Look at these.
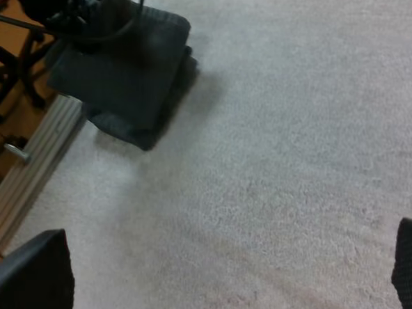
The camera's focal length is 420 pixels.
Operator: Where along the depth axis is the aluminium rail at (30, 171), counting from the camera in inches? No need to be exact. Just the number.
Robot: 26
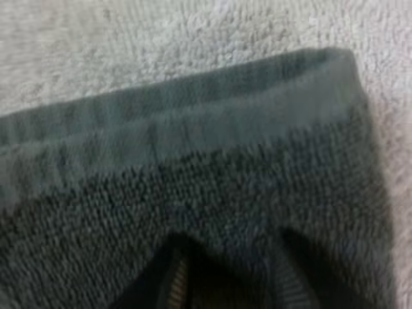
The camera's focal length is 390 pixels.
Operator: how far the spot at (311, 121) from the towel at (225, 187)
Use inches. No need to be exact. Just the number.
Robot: 1
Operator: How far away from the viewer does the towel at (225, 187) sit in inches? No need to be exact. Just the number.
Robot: 4
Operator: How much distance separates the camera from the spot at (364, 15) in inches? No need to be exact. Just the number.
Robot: 4
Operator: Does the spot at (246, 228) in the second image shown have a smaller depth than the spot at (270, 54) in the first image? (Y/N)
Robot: Y
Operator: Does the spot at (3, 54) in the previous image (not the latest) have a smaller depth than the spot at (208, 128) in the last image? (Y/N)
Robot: N
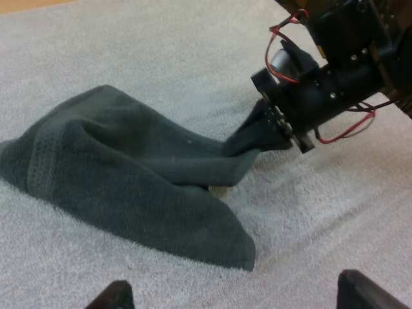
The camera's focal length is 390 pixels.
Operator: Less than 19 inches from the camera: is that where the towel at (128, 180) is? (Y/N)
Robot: Y
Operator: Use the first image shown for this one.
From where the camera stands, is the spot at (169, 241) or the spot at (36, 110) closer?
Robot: spot at (169, 241)
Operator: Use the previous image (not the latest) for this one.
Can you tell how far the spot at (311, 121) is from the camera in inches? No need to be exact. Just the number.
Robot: 4
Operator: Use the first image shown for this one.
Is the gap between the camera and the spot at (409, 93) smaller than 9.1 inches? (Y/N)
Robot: N
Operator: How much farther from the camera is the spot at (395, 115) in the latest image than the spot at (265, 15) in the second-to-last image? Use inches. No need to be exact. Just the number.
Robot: 18
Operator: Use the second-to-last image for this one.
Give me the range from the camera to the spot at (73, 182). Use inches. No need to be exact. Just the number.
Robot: 4
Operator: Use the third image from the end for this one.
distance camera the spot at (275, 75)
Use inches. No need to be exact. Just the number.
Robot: 20
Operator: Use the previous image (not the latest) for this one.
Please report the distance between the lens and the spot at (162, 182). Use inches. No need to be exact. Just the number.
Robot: 4
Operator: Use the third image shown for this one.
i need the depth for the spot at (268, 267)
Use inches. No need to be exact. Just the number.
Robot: 16
